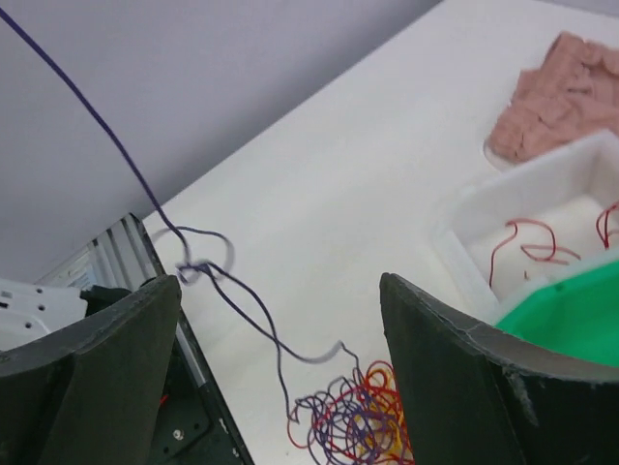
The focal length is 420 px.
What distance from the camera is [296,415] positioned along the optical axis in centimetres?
42.0

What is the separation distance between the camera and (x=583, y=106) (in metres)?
0.454

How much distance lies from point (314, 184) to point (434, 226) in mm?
181

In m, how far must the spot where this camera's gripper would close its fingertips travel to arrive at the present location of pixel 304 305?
0.347

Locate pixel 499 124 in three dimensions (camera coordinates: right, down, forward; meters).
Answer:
(0.213, -0.121, 0.484)

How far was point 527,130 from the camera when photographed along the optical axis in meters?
0.463

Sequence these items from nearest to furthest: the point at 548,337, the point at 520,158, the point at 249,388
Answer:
the point at 548,337, the point at 249,388, the point at 520,158

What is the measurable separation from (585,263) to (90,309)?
430 millimetres

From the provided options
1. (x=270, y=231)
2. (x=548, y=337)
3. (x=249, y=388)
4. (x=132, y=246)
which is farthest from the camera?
(x=132, y=246)

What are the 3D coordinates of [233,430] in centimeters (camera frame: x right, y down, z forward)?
(-8.1, 21.0, 43.6)

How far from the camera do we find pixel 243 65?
66.6 centimetres

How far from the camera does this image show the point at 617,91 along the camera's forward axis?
49.8 cm

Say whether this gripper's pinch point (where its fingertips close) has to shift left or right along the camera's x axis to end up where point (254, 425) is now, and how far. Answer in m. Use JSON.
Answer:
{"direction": "left", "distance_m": 0.045}

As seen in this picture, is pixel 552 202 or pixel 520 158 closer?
pixel 552 202

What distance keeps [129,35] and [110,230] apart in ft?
1.027

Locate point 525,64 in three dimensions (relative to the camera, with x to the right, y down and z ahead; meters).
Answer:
(0.298, -0.232, 0.596)

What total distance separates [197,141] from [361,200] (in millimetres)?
316

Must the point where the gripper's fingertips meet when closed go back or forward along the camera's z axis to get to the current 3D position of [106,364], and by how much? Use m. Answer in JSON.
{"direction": "back", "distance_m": 0.063}

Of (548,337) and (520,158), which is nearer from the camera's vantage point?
(548,337)

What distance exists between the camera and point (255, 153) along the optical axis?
0.679m

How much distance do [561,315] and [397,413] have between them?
164 millimetres

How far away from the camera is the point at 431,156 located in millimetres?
556

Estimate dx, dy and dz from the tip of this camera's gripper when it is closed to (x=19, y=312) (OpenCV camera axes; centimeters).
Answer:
(-23.5, 5.1, 18.8)

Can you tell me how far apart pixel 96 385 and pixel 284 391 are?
382 mm

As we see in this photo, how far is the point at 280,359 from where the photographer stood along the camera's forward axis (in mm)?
460

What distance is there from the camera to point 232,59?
65.2cm

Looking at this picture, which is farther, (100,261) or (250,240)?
(100,261)
